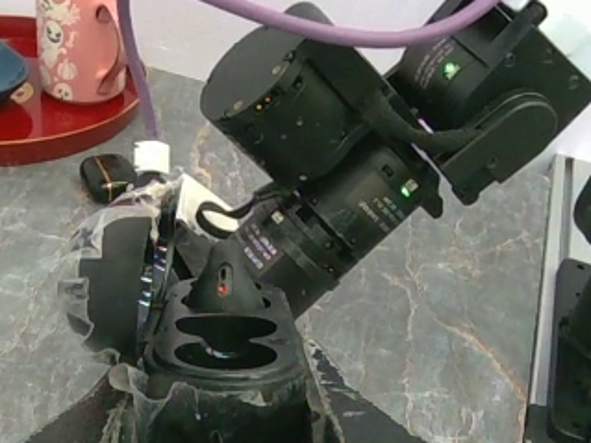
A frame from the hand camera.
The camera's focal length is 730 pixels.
Along the camera's viewing axis, point column 536, row 334 is 53.8 centimeters out.
Seen from the camera, point column 467, row 375 lies at a depth of 49.0 centimeters.
From the camera's viewpoint, the closer of point column 86, row 386 and point column 297, row 419 is point column 297, row 419.
Point column 143, row 13 has a depth from the camera of 83.7 centimeters.
